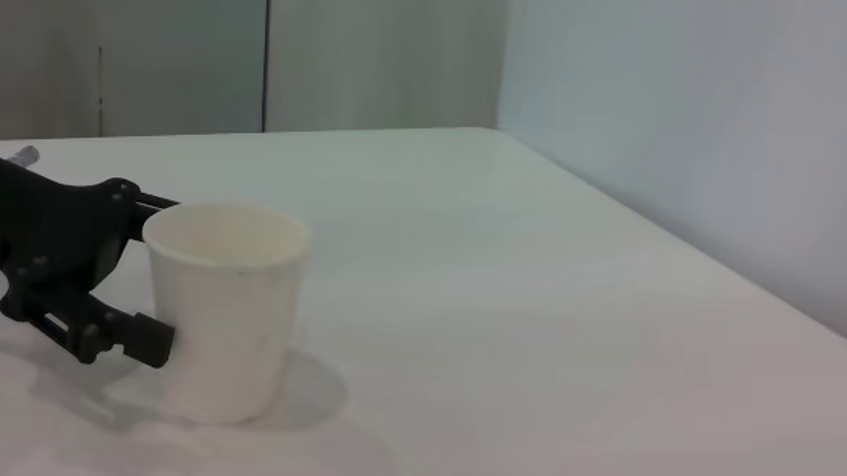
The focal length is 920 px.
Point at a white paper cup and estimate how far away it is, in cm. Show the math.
Location: (215, 303)
Endpoints: (226, 205), (226, 423)
Size in pixels = 423 − 205 = 218 px
Real size ≈ 9.8 cm
Distance from the camera = focal length × real size / size in pixels = 920 × 9.8 / 218 = 41.4 cm
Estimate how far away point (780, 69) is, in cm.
61.6
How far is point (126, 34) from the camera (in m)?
1.891
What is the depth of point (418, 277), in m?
0.586
